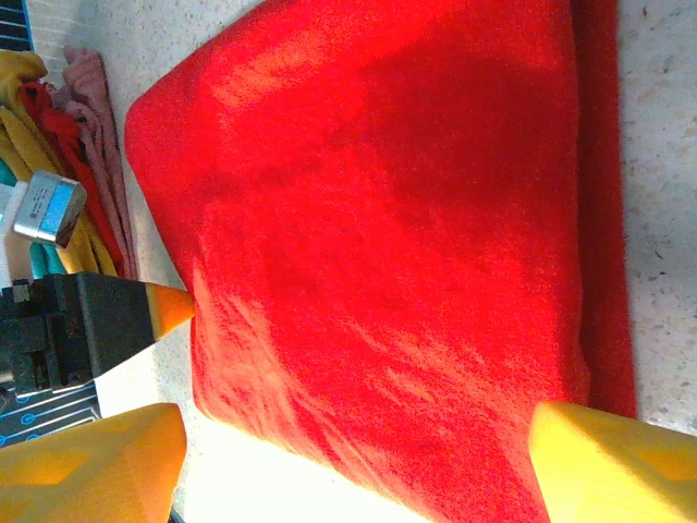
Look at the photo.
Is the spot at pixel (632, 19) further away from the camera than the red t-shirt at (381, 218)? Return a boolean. false
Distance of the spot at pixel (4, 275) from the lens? 24.2 cm
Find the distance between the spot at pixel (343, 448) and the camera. 17.6 cm
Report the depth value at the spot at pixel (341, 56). 14.2 cm
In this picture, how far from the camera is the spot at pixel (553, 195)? 11.0 cm
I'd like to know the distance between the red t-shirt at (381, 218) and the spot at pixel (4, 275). 23.1 cm
